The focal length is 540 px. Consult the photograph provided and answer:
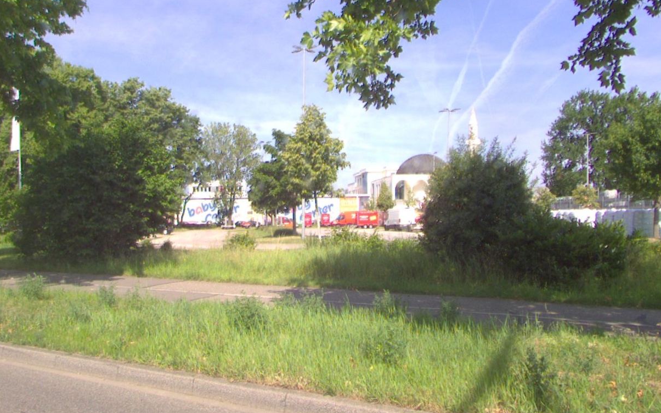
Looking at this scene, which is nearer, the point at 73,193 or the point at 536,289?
the point at 536,289

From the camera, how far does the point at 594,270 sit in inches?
474

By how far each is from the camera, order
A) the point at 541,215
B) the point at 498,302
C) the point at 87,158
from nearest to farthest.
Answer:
1. the point at 498,302
2. the point at 541,215
3. the point at 87,158

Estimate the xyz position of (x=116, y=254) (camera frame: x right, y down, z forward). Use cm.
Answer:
(-773, 166, 1865)

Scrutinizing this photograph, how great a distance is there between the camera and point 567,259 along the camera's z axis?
12.2 metres

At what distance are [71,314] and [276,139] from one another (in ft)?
107

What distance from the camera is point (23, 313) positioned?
802cm

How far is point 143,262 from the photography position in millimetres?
16672

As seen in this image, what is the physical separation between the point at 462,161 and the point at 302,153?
9836mm

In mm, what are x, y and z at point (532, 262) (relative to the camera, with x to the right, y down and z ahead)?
(4329, 1197, 12307)

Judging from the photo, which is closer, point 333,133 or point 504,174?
point 504,174

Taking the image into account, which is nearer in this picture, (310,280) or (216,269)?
(310,280)

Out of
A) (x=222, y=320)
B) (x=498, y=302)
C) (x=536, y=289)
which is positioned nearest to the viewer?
(x=222, y=320)

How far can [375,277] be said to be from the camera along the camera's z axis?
13.6 m

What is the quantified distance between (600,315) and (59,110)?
44.8ft

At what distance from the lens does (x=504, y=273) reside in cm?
1258

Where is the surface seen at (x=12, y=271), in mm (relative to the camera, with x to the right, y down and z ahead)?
(-10895, 2105, 17196)

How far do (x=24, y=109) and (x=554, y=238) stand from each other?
537 inches

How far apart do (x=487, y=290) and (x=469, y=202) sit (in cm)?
237

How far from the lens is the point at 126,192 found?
60.6 feet

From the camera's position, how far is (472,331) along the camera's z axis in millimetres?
7118

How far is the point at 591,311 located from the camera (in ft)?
33.3

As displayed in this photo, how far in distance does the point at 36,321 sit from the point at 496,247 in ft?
33.3
